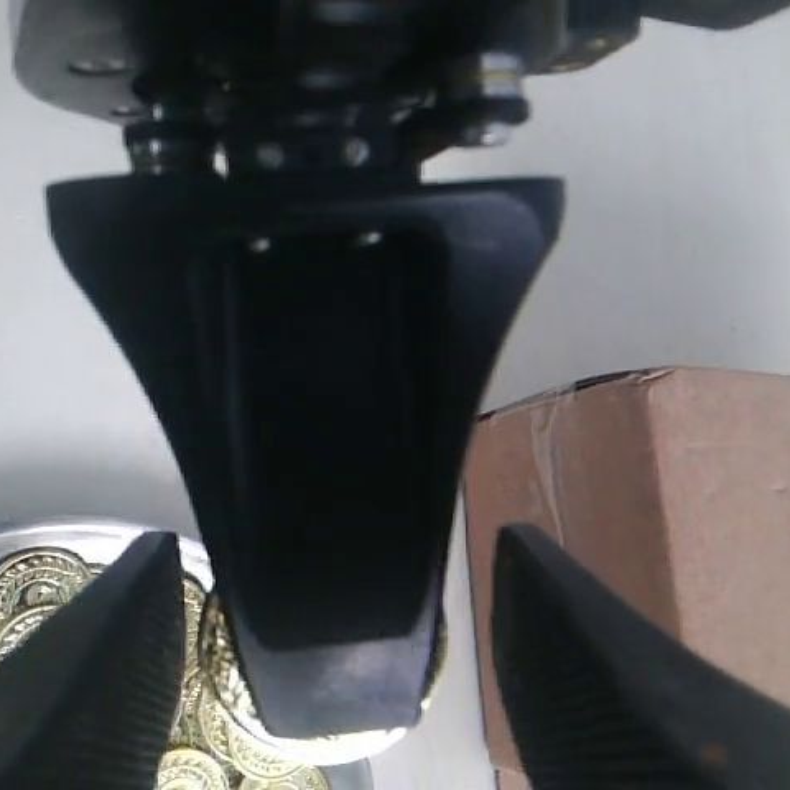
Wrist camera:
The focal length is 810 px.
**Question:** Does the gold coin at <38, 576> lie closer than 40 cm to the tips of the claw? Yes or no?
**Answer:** yes

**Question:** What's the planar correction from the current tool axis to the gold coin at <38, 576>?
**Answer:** 9.0 cm to the left, 7.6 cm down

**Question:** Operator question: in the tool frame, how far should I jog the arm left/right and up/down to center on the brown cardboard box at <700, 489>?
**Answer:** 11.1 cm to the right, 4.8 cm down

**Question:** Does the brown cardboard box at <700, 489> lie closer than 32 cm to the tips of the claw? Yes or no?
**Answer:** yes

